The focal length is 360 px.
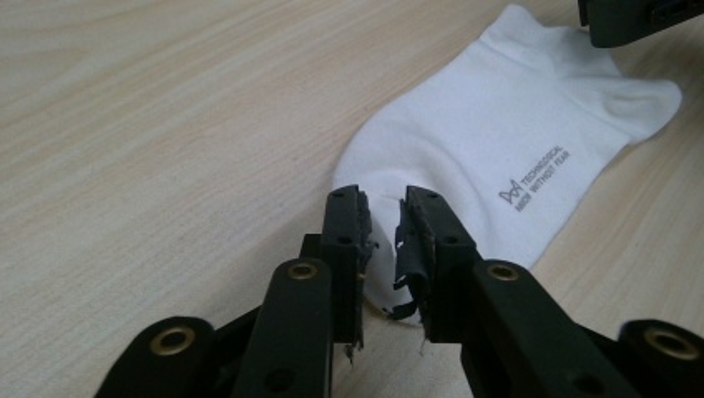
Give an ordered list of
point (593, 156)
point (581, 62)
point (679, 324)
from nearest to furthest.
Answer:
point (679, 324), point (593, 156), point (581, 62)

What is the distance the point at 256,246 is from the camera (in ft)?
0.38

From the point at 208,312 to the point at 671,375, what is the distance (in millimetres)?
102

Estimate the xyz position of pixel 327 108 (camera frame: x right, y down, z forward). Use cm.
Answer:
(-1.0, -3.7, 14.6)

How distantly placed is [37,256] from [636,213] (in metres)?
0.22

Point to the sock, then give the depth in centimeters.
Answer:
(498,141), 15.1 centimeters

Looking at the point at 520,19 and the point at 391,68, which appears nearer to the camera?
the point at 391,68

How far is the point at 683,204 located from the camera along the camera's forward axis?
0.16 meters

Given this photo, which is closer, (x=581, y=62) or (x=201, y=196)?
(x=201, y=196)

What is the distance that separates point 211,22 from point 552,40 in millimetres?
166

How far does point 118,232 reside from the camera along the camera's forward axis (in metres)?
0.11

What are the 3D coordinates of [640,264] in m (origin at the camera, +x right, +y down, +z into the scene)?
(0.112, 0.025, 0.139)

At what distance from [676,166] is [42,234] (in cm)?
25.3

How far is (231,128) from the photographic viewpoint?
13.4cm

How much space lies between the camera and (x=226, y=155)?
0.13 meters

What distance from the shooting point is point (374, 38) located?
0.559 ft

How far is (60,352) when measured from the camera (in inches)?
3.69

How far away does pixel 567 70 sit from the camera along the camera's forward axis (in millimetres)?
177
